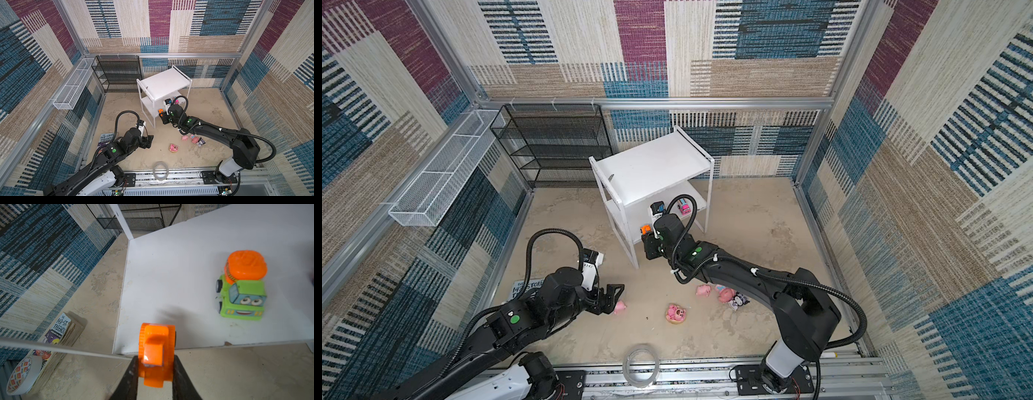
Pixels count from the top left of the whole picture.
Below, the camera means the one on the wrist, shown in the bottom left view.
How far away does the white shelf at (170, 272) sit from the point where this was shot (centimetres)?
~15.3 centimetres
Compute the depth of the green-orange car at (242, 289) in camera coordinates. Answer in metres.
~0.081 metres
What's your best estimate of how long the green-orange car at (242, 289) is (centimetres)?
~5.4 centimetres
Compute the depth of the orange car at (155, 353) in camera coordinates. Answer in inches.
~2.8 inches
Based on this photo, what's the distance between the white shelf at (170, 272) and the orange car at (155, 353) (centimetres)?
~10.8 centimetres
